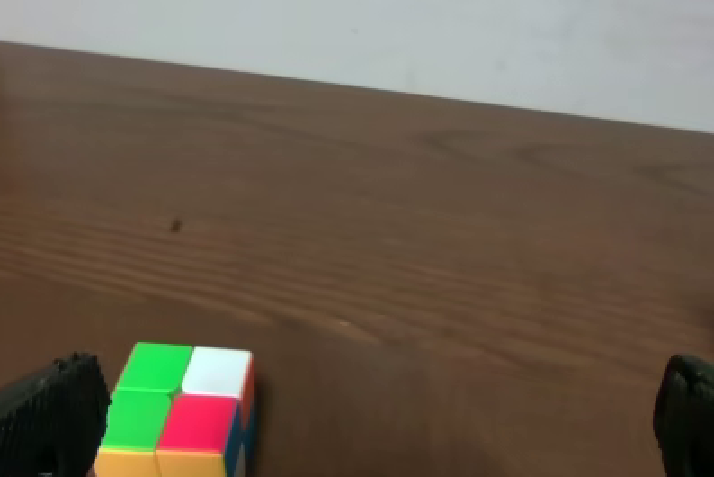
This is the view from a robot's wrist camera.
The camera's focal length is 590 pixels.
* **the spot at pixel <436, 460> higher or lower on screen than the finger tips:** Lower.
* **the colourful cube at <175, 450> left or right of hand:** Left.
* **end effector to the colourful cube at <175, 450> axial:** 7.3 cm.
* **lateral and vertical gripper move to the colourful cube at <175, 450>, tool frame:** Left by 7.0 cm, down by 10.6 cm.
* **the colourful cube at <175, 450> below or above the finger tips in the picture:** Below.
